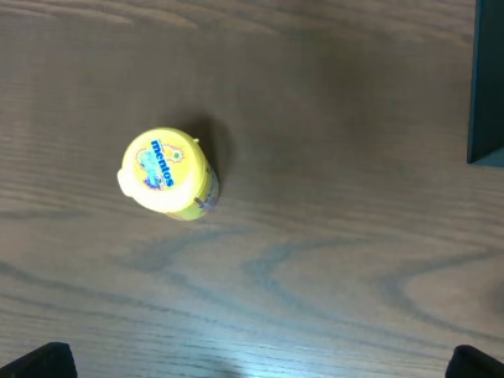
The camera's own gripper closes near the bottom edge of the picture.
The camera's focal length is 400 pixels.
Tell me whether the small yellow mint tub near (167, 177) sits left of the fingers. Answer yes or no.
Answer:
yes
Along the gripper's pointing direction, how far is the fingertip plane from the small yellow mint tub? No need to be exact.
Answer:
Around 18 cm to go.
